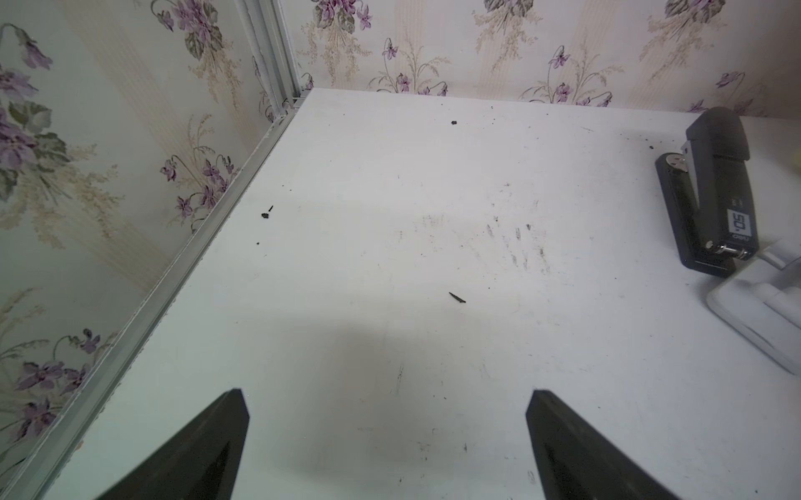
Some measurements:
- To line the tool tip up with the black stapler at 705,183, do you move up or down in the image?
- Go up to aim at the black stapler at 705,183.
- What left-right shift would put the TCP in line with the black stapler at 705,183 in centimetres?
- 26 centimeters to the right.
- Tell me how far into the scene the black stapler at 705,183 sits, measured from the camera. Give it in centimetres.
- It's 24 centimeters away.
